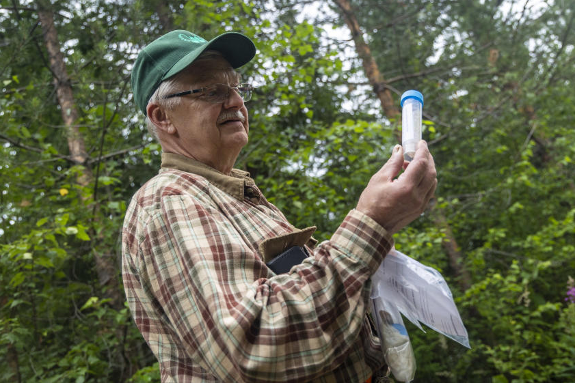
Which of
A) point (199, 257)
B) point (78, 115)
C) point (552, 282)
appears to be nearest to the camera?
point (199, 257)

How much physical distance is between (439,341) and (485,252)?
182 cm

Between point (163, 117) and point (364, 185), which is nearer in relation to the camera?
point (163, 117)

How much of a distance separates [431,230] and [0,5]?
15.6ft

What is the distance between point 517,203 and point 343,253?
5739 millimetres

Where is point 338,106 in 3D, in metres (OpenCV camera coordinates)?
(0.74, -1.23, 7.43)

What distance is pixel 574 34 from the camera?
8957mm

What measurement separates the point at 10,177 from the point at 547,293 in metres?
6.41

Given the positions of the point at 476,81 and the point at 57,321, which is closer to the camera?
the point at 57,321

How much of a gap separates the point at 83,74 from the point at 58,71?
69.5 inches

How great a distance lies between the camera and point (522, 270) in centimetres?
608

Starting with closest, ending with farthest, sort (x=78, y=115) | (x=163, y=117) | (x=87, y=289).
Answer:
1. (x=163, y=117)
2. (x=87, y=289)
3. (x=78, y=115)

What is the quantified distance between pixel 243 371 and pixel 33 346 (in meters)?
4.02

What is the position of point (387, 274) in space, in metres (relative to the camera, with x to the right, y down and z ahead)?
(0.26, 0.22, 1.37)

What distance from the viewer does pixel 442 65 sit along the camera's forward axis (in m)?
8.08

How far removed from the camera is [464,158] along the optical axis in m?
8.27

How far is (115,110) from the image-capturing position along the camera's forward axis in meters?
3.90

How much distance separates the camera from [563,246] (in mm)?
5812

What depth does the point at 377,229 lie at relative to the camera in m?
1.11

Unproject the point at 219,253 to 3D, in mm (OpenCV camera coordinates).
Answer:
(-145, 132, 1102)

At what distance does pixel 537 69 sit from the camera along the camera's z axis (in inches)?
334

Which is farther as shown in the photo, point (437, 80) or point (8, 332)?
point (437, 80)

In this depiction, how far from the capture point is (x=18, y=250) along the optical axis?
11.0 feet
